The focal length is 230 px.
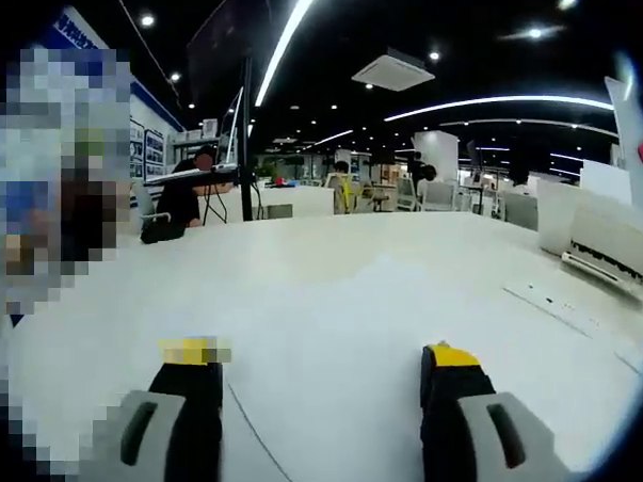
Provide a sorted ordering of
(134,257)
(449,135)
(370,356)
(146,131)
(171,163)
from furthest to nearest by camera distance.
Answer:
(449,135)
(171,163)
(146,131)
(134,257)
(370,356)

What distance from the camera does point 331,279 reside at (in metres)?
0.216

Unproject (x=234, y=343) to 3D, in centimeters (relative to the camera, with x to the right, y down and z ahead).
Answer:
(-5.5, 6.4, 12.3)

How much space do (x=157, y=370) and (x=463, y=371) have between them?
160 millimetres

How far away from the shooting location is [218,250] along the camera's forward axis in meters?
0.304

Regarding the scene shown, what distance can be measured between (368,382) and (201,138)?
16.604 ft

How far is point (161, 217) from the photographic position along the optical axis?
1532mm

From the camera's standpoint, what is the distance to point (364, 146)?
202.94 inches

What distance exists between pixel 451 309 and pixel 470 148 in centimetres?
357.8

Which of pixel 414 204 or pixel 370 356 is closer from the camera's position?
pixel 370 356

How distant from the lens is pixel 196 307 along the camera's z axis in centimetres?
15.9

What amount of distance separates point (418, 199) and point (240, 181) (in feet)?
8.984

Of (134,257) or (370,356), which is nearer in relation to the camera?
(370,356)

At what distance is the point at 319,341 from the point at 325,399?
0.045 meters

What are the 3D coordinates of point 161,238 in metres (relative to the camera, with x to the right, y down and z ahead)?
(-0.307, -0.008, 0.352)

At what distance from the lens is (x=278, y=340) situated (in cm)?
13.0

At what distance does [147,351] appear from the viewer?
0.100 metres

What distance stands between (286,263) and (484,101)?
4.603 meters

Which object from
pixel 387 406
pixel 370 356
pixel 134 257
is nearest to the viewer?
pixel 387 406

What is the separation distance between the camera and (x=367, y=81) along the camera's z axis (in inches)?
111.05

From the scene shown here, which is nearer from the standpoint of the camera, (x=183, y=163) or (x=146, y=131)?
(x=183, y=163)

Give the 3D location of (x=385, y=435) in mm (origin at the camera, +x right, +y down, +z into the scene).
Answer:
(27, 82, 65)

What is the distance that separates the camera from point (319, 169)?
5228 mm
